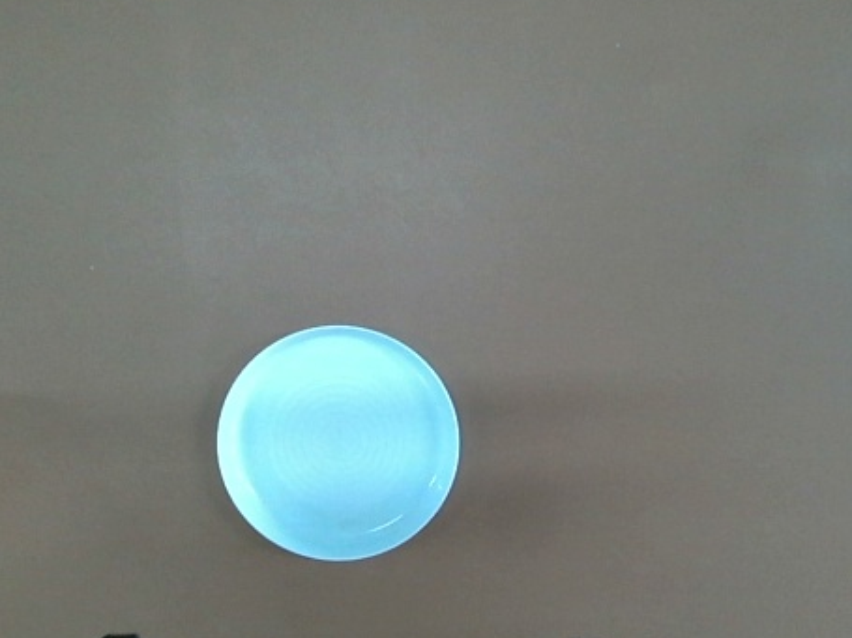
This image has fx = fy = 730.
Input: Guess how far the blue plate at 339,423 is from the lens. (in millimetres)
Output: Approximately 571mm.
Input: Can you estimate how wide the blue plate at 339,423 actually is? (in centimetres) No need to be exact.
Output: Maybe 18cm.
